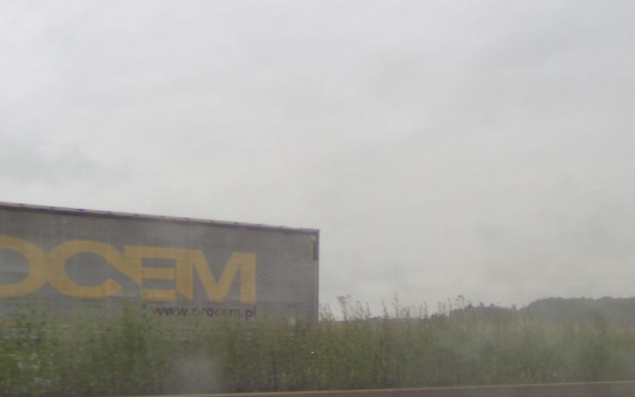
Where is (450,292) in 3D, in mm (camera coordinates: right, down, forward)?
(1603, 1092, 9715)

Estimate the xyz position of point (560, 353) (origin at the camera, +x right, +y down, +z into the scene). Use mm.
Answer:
(3174, 1946, 10437)

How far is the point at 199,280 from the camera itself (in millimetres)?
19451

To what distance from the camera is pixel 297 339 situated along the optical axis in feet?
28.6

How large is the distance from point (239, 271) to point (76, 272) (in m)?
4.19

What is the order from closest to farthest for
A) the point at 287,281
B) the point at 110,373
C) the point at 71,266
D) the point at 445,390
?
the point at 110,373 → the point at 445,390 → the point at 71,266 → the point at 287,281

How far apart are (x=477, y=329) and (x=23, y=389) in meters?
5.63

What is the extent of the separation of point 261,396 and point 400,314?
317cm

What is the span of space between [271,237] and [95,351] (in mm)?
13043

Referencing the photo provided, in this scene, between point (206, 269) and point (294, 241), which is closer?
point (206, 269)

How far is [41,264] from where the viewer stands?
17463 millimetres

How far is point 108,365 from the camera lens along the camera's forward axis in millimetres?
7747

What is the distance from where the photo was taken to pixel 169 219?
19.2 meters

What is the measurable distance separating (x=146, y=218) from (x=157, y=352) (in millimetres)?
11246

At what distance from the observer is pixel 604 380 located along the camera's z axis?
1018 centimetres

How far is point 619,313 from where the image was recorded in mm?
12750

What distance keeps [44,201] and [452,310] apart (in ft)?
35.8

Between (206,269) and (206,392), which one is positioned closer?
(206,392)

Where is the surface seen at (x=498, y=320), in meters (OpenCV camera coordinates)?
(2.36, 1.54, 10.45)

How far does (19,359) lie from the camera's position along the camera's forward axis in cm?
712

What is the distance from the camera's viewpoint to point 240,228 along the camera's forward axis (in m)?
20.2

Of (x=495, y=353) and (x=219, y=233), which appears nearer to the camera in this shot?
(x=495, y=353)

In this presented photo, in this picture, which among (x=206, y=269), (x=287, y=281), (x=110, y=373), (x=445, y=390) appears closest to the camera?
(x=110, y=373)
